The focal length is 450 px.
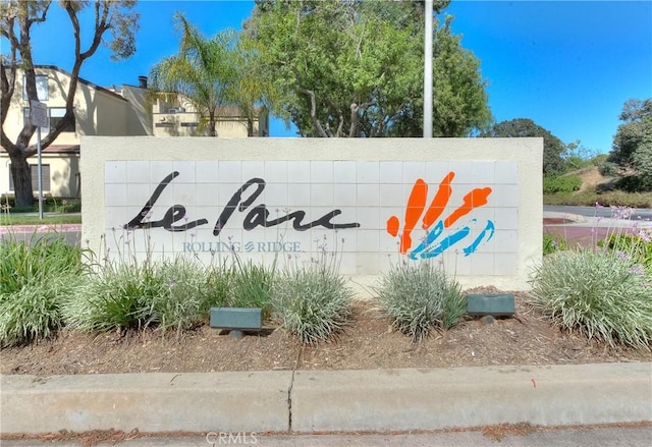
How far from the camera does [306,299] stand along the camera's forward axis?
4012 mm

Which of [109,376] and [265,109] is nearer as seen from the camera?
[109,376]

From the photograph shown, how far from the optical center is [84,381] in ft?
11.2

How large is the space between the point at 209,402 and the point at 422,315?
191cm

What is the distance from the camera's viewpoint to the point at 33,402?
10.6ft

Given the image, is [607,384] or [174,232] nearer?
[607,384]

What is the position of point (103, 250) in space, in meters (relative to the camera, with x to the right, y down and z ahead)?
(-2.74, 0.34, 5.59)

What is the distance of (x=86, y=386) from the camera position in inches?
130

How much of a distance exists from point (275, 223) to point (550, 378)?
3.41 meters

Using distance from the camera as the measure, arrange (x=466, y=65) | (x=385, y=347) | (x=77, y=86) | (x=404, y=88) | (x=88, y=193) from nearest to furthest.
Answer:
(x=385, y=347) → (x=88, y=193) → (x=404, y=88) → (x=466, y=65) → (x=77, y=86)

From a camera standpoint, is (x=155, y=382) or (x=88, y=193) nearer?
(x=155, y=382)

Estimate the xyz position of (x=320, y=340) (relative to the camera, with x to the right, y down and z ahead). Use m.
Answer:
(-0.05, 1.03, 4.01)

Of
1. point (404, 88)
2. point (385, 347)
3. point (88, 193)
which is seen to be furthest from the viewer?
point (404, 88)

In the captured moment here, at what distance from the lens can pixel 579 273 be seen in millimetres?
4262

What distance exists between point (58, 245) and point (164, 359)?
100 inches

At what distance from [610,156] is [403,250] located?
5352 cm

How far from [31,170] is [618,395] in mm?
32276

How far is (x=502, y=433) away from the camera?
314cm

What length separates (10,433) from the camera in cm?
319

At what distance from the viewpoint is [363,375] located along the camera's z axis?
3.48 meters

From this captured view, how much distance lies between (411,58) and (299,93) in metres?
5.26

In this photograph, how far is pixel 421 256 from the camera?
559 cm

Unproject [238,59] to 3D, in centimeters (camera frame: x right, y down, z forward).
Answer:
(-360, -679, 1880)
